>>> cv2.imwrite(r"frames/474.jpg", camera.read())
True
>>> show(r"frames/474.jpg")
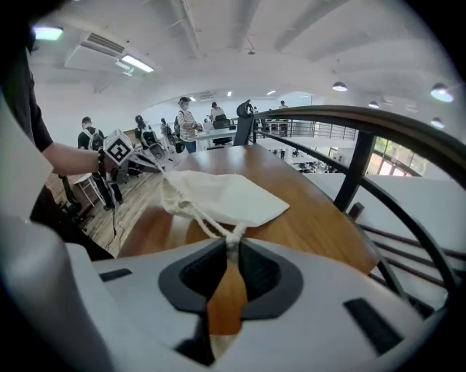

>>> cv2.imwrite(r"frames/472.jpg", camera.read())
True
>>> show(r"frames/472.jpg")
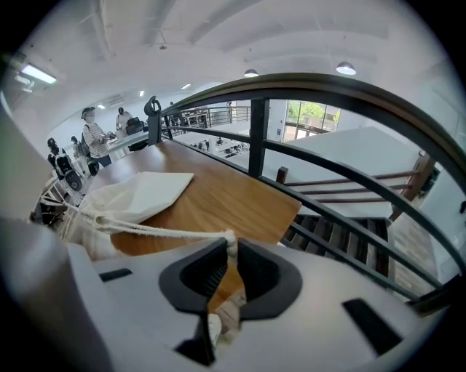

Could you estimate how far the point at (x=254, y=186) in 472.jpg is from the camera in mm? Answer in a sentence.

The point at (x=254, y=186) in 472.jpg sits about 277 mm away.

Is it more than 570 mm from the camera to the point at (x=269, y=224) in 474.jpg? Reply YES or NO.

NO

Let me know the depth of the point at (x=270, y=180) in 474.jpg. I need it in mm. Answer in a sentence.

That's 406 mm.

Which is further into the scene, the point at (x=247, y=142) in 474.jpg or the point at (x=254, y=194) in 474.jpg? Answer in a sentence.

That's the point at (x=247, y=142) in 474.jpg.

